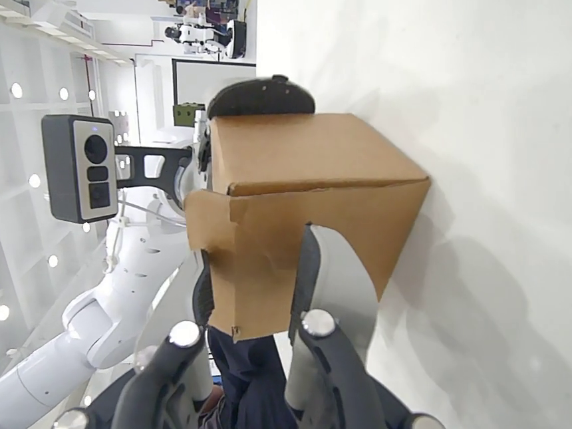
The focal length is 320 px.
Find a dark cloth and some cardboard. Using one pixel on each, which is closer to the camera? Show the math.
Dark cloth: pixel (252, 422), depth ≈ 79.7 cm
Cardboard: pixel (281, 173), depth ≈ 11.3 cm
Compare the depths: 11.3 < 79.7
Closer: cardboard
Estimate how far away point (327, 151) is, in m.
0.129
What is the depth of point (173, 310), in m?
0.097
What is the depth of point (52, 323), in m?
5.485
